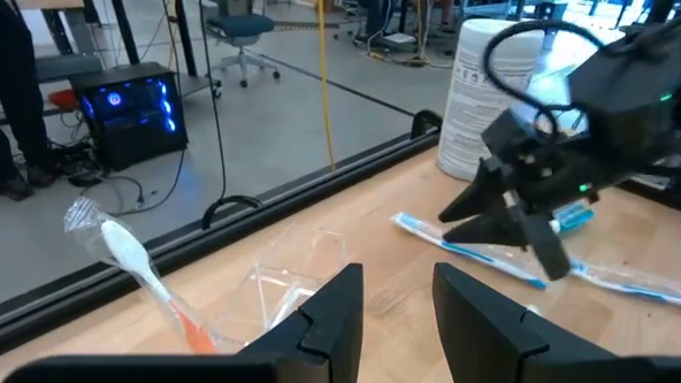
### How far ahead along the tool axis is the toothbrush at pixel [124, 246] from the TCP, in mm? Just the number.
81

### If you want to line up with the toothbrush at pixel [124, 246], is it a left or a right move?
left

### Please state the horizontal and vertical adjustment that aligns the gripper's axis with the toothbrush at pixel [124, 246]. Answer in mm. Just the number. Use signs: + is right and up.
-136, -30

